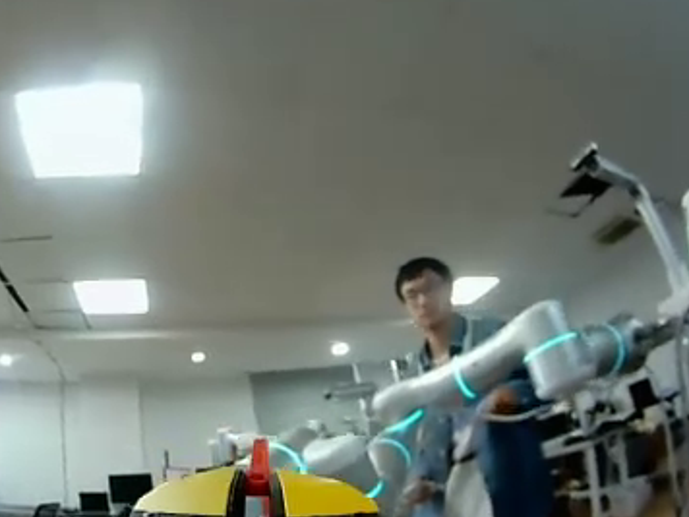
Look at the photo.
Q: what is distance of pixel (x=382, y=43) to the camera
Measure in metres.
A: 1.69 metres
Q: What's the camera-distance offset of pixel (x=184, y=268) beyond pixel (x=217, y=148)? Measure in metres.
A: 0.94 metres
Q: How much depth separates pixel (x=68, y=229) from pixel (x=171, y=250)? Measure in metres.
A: 0.55 metres
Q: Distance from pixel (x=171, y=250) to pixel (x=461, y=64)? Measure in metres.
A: 2.23 metres
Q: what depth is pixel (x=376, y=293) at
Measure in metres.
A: 4.27 metres
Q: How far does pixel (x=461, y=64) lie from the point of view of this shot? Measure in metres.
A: 1.88 metres
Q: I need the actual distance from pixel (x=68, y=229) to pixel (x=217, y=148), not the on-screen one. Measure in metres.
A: 1.15 metres
